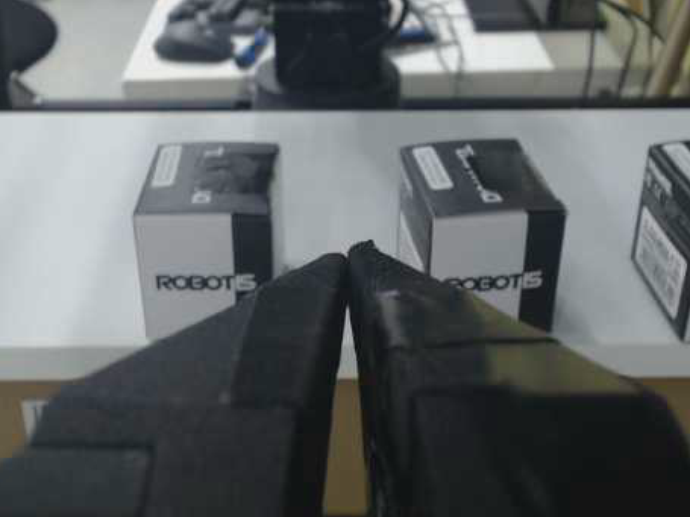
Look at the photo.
**How far from the surface at x=560, y=170 is the surface at x=112, y=217? (Unit: metres) Round it.**
approx. 0.22 metres

**Depth of the surface at x=560, y=170 minus depth of the surface at x=234, y=297? (Unit: metres) Round it.**
approx. 0.14 metres

**Camera-to-surface at x=660, y=175 range? (Unit: metres) Round it.**
approx. 0.37 metres

**Estimate, in the real 3D scene, the distance from the surface at x=466, y=34 to the surface at x=32, y=334. (Unit: metres) Round it.**
approx. 0.90 metres

**Camera distance of the surface at x=267, y=263? (Unit: metres) Round it.**
approx. 0.35 metres

**depth from camera for the surface at x=466, y=34
(Unit: metres) Round it.**
approx. 1.18 metres

**Range to the surface at x=32, y=334? (Unit: metres) Round it.**
approx. 0.37 metres

**The surface at x=267, y=263 and the surface at x=660, y=175: distance? (Unit: metres) Round it.**
approx. 0.15 metres

